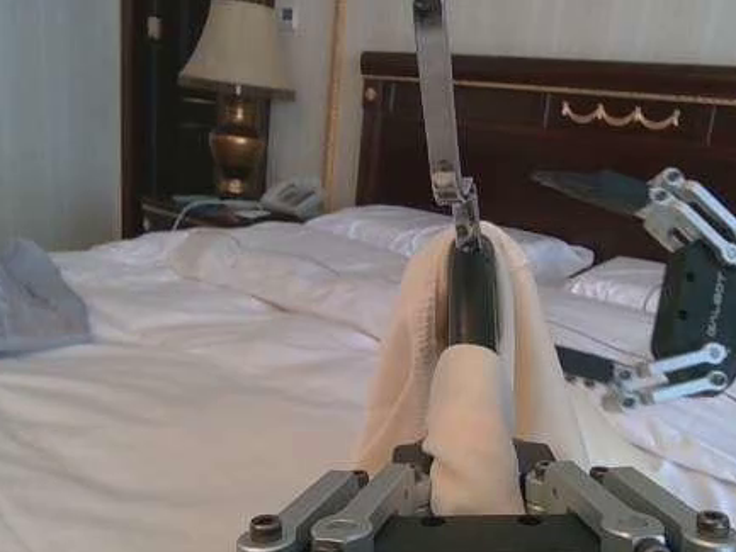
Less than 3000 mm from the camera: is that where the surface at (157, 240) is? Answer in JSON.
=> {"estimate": true}
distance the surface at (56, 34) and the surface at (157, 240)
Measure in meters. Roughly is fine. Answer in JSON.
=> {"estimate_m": 2.04}
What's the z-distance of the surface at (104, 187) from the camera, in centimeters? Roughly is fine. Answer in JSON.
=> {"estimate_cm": 355}
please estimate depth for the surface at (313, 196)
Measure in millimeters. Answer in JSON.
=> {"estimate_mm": 2460}
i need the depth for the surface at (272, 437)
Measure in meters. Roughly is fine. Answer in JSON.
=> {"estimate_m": 0.76}
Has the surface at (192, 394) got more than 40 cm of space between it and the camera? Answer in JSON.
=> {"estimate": true}
